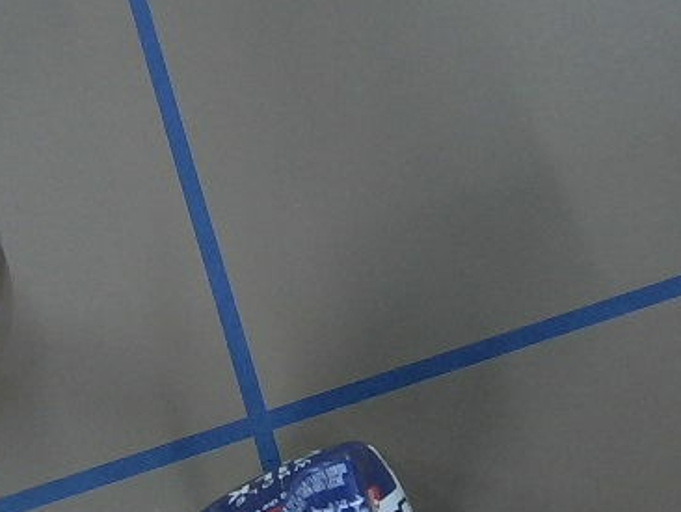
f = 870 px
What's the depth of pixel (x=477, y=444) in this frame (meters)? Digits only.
0.433
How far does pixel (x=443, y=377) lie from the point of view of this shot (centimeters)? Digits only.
44.1
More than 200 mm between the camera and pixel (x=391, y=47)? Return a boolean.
true
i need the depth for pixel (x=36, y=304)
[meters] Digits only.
0.458
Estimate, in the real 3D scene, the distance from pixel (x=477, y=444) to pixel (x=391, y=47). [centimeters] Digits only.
22.0
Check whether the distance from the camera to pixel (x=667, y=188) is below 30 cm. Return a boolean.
false
